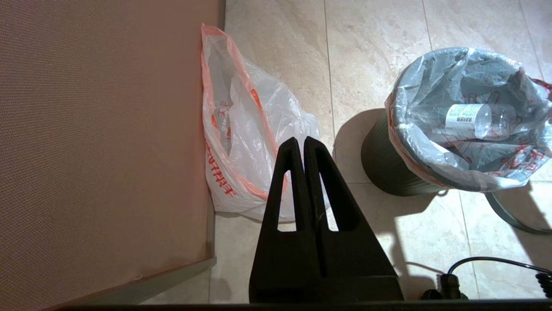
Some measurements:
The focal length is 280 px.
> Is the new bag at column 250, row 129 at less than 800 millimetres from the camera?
Yes.
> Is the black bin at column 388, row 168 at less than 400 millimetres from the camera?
No.
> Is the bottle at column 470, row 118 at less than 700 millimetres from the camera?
Yes.
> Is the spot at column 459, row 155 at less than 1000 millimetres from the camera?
Yes.
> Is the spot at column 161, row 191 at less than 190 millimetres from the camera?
No.
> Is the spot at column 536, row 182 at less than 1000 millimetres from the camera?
Yes.
